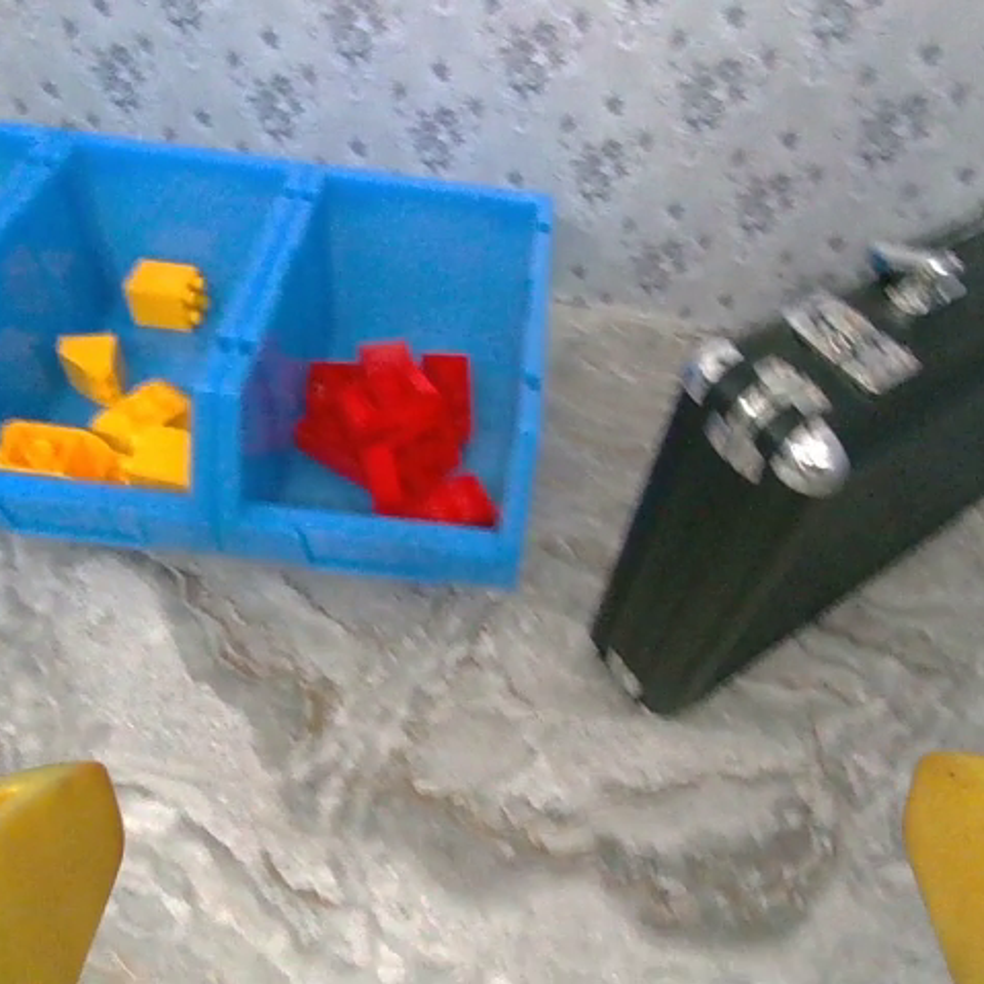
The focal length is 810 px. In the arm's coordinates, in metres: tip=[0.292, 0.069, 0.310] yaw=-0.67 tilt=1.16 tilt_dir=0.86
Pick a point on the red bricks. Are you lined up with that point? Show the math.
Red bricks: pixel (389, 432)
Going straight down, the gripper lands: below the image
Error right in the image ~ -0.045 m
Error up in the image ~ 0.290 m
Image right, in the arm's axes = (cos(yaw), sin(yaw)) = (cos(-0.67), sin(-0.67)) = (0.784, -0.621)
Image up, in the arm's axes = (-sin(yaw), cos(yaw)) = (0.621, 0.784)
Move = error right * image right + error up * image up = -0.045 * (0.784, -0.621) + 0.290 * (0.621, 0.784) = (0.145, 0.255) m
New position = tip + move = (0.292, 0.069) + (0.145, 0.255) = (0.437, 0.324) m
Distance to move = sqrt(0.145**2 + 0.255**2) = 0.293 m
Lined up (within 0.02 m)? 0.293 >= 0.02, so no
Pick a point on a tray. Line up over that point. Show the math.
Tray: pixel (413, 545)
Going straight down, the gripper lands: below the image
Error right in the image ~ -0.025 m
Error up in the image ~ 0.207 m
Image right, in the arm's axes = (cos(yaw), sin(yaw)) = (cos(-0.67), sin(-0.67)) = (0.784, -0.621)
Image up, in the arm's axes = (-sin(yaw), cos(yaw)) = (0.621, 0.784)
Move = error right * image right + error up * image up = -0.025 * (0.784, -0.621) + 0.207 * (0.621, 0.784) = (0.109, 0.178) m
New position = tip + move = (0.292, 0.069) + (0.109, 0.178) = (0.401, 0.247) m
Distance to move = sqrt(0.109**2 + 0.178**2) = 0.209 m
Lined up already (within 0.02 m)? 0.209 >= 0.02, so no
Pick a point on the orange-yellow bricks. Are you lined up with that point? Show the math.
Orange-yellow bricks: pixel (114, 411)
Going straight down, the gripper lands: below the image
Error right in the image ~ -0.207 m
Error up in the image ~ 0.312 m
Image right, in the arm's axes = (cos(yaw), sin(yaw)) = (cos(-0.67), sin(-0.67)) = (0.784, -0.621)
Image up, in the arm's axes = (-sin(yaw), cos(yaw)) = (0.621, 0.784)
Move = error right * image right + error up * image up = -0.207 * (0.784, -0.621) + 0.312 * (0.621, 0.784) = (0.031, 0.373) m
New position = tip + move = (0.292, 0.069) + (0.031, 0.373) = (0.323, 0.442) m
Distance to move = sqrt(0.031**2 + 0.373**2) = 0.374 m
Lined up (within 0.02 m)? 0.374 >= 0.02, so no
